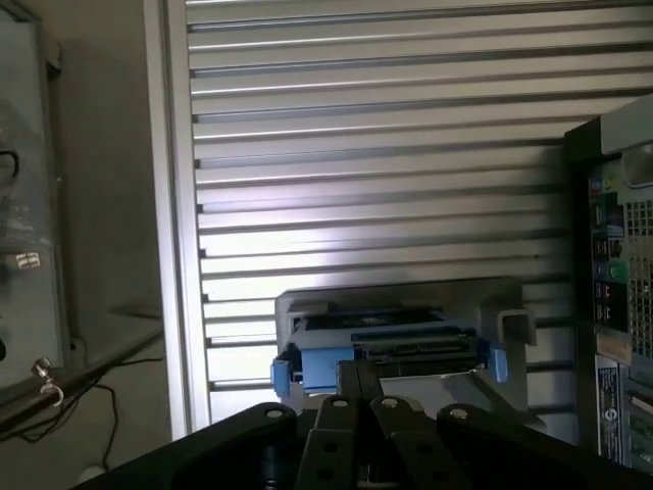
Question: For this image, determine the depth of the surface at x=357, y=313. (in inches) Leave out the unit.
Answer: 12.4

Question: What distance separates the surface at x=69, y=69 from the camera? (in inches) Leave out the unit.
Answer: 46.5

Question: Estimate how far from the lens the surface at x=191, y=57 is. (in inches) Leave out the unit.
Answer: 14.0

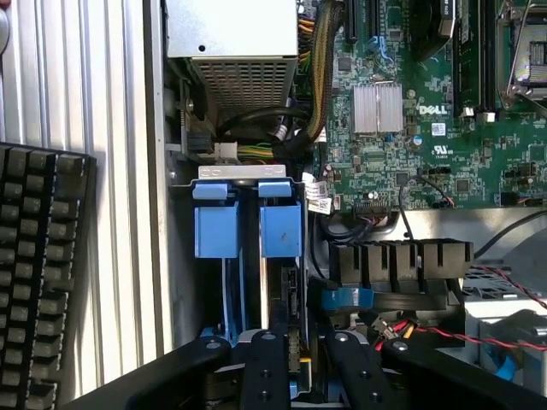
Question: For this image, determine the depth of the surface at x=232, y=381. (in inches) Leave out the unit.
Answer: 3.8

Question: What distance separates the surface at x=520, y=377 from the camera? (in inches) Leave out the unit.
Answer: 7.8

Question: Estimate how far from the lens the surface at x=197, y=32 is. (in inches) Leave out the unit.
Answer: 6.3

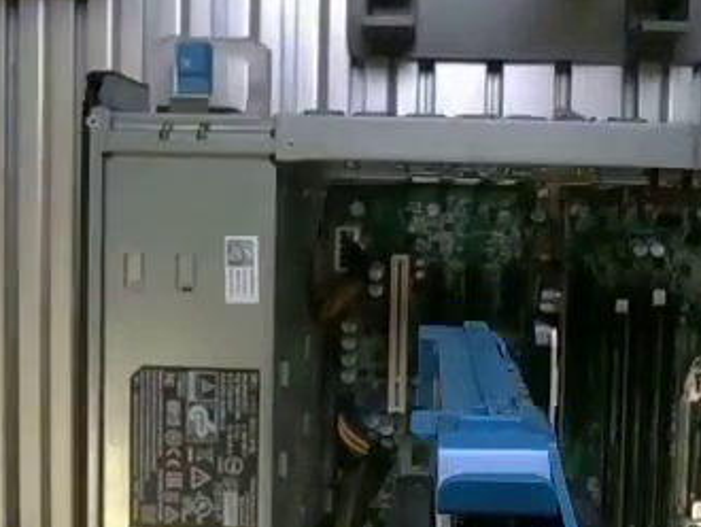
Question: For this image, determine the depth of the surface at x=479, y=83. (in inches) Leave out the unit.
Answer: 18.6

Question: What distance separates the surface at x=500, y=7 from the camera? (in inches) Leave out the unit.
Answer: 18.3

Question: Estimate how far from the lens the surface at x=35, y=387 is. (in inches) Leave out the unit.
Answer: 20.3

